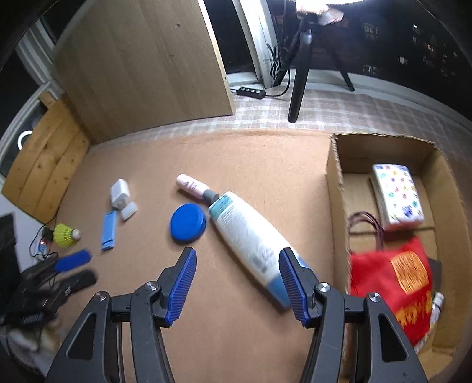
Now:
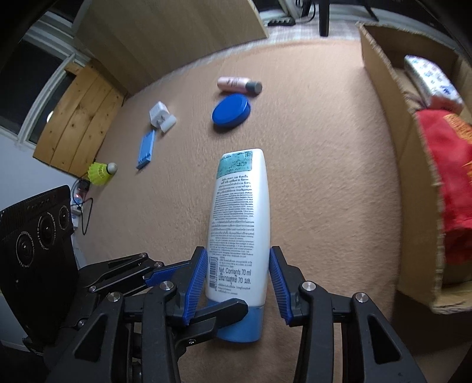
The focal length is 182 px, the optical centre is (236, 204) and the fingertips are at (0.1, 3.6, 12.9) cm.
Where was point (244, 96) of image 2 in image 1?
[201, 207]
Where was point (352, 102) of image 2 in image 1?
[304, 227]
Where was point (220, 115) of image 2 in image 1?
[177, 227]
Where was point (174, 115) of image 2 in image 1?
[135, 201]
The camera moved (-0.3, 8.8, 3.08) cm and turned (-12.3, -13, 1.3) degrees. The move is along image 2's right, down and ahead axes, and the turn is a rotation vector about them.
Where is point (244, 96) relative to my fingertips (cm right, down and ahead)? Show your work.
Match in image 1: (201, 207)
Lens distortion: too large to triangulate
Depth by eye ≈ 19.1 cm
Right of the camera ≈ 0.9 cm
Down from the camera ≈ -13.0 cm
From the fingertips = (right, down, depth) - fingertips = (0.9, -13.0, 19.1) - (0.1, 3.6, 12.9) = (0.8, -16.6, 6.2) cm
Would the fingertips close on that exact spot? no
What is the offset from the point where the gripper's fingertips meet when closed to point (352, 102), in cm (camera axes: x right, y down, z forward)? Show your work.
Match in image 1: (304, 227)
Lens distortion: too large to triangulate
Depth by eye ≈ 13.6 cm
Right of the camera ≈ 11.8 cm
Down from the camera ≈ -10.4 cm
From the fingertips = (right, down, depth) - fingertips = (11.8, -10.4, 13.6) - (0.1, 3.6, 12.9) = (11.7, -14.0, 0.7) cm
Would the fingertips close on that exact spot? no
